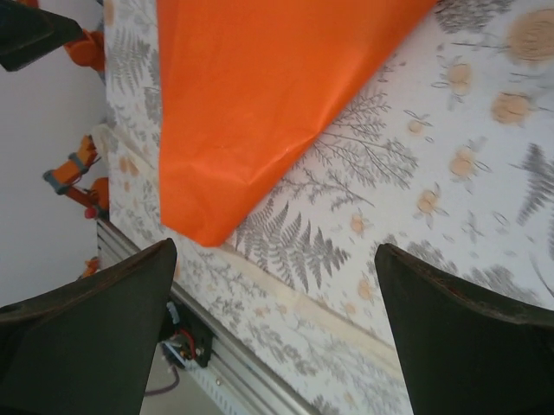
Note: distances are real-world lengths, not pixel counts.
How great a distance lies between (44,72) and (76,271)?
40.9cm

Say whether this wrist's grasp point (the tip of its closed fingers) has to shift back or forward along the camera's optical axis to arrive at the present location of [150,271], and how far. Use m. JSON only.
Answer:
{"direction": "back", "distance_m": 0.029}

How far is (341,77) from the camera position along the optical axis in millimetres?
243

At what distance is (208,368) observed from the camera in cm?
50.5

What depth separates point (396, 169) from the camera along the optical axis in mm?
259

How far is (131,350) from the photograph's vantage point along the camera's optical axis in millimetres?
105

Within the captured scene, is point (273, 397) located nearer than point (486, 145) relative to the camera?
No

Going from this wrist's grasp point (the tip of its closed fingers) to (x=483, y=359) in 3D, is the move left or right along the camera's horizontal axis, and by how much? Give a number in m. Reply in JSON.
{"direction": "right", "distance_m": 0.045}

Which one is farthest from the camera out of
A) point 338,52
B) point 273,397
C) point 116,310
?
point 273,397

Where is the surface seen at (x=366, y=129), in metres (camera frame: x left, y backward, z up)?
(-0.070, -0.270, 0.061)

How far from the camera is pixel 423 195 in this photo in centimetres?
24.8

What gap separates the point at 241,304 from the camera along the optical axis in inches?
16.66

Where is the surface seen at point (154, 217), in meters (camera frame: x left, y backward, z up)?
(0.198, -0.542, -0.018)

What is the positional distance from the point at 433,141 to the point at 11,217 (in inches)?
27.81

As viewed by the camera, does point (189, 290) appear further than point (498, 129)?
Yes

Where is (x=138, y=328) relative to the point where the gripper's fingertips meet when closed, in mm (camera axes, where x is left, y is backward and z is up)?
(44, 39, -21)

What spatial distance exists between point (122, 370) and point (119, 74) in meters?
0.551

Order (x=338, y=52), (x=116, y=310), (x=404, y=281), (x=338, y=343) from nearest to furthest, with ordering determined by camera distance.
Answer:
1. (x=116, y=310)
2. (x=404, y=281)
3. (x=338, y=52)
4. (x=338, y=343)

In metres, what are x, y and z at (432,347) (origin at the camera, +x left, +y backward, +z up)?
(-0.043, -0.095, -0.040)

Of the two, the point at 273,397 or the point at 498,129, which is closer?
the point at 498,129

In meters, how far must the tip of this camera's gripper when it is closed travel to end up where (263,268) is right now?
0.241

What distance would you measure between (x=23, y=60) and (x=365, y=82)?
0.298 metres

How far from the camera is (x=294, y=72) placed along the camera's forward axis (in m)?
0.258

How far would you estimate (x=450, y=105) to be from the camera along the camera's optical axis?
22.6 cm

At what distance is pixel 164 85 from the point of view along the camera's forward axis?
0.316m

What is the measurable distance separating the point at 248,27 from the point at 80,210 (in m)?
0.601

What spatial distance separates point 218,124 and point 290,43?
9.8 centimetres
